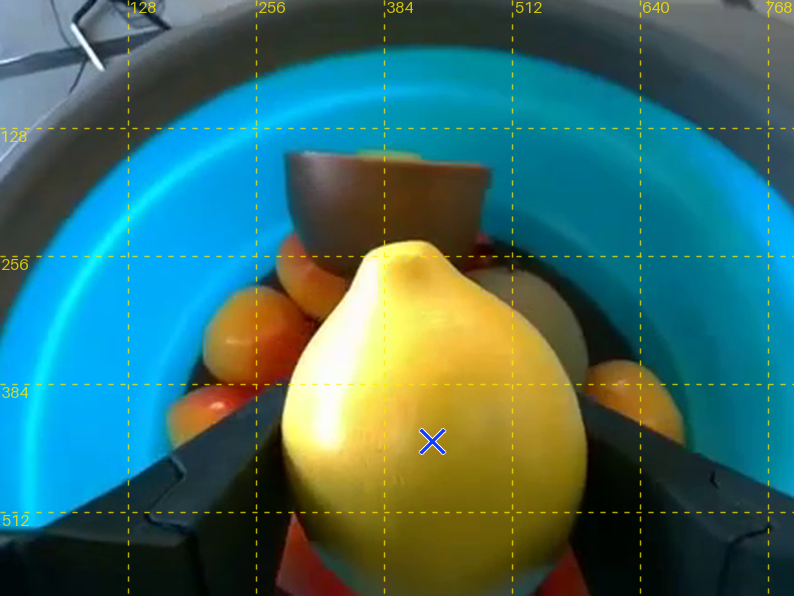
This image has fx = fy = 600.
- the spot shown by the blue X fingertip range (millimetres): 45
